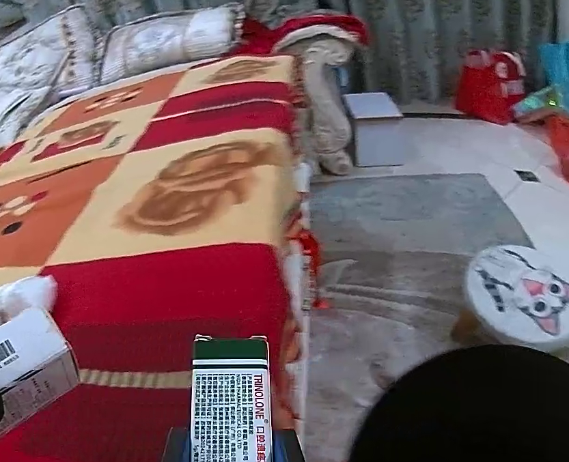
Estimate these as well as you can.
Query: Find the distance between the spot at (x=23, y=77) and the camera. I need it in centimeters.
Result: Roughly 161.1 centimeters.
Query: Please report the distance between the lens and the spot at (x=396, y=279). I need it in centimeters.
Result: Roughly 100.1 centimeters.
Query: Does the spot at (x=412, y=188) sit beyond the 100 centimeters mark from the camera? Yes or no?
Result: yes
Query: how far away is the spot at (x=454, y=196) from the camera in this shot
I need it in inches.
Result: About 50.8 inches.
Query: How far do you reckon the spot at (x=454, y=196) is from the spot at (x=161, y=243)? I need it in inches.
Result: The distance is about 44.9 inches.
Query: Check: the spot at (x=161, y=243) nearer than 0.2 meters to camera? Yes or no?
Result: no
